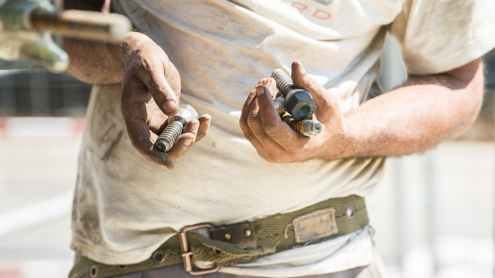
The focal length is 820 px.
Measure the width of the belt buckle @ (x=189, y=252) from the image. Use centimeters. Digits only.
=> 5.2
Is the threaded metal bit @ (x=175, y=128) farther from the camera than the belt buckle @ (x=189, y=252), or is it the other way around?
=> belt buckle
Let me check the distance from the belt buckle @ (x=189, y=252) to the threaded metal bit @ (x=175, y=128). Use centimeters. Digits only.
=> 21.5
